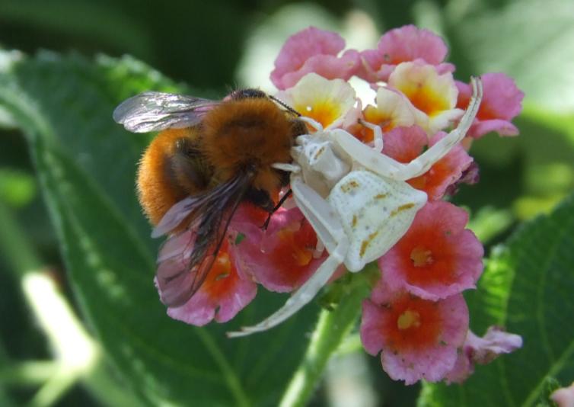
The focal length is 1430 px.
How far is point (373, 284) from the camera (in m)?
0.11
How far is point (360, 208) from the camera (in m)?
0.10
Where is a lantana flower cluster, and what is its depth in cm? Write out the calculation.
Position in the image: (437, 229)
Edges: (385, 370), (388, 31)
Size in the image = sqrt((388 - 385)^2 + (370 - 31)^2) = 339 px
True size: about 2.5 cm
Depth = focal length * true size / size in the image = 1430 * 2.5 / 339 = 10.5 cm
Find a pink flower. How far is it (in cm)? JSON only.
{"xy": [413, 333], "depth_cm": 10.7}
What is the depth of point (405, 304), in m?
0.11
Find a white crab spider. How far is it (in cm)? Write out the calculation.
Position in the image: (355, 199)
Edges: (237, 336), (474, 78)
Size in the image = sqrt((474 - 237)^2 + (336 - 78)^2) = 350 px
True size: about 2.6 cm
Depth = focal length * true size / size in the image = 1430 * 2.6 / 350 = 10.6 cm
